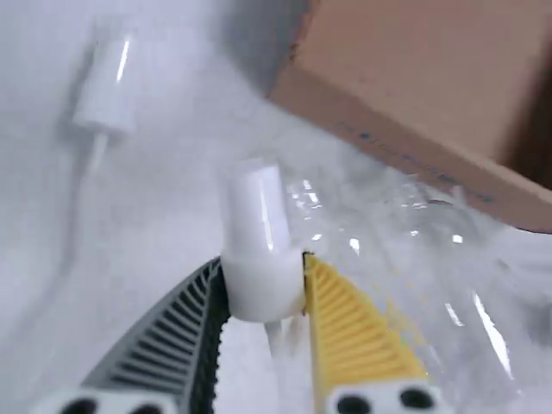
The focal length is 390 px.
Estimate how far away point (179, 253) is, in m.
0.182
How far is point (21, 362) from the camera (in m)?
0.171
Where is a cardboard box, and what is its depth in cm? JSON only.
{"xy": [437, 85], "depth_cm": 20.3}
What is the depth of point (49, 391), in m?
0.172
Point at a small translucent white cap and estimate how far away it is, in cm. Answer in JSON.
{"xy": [106, 103], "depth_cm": 17.0}
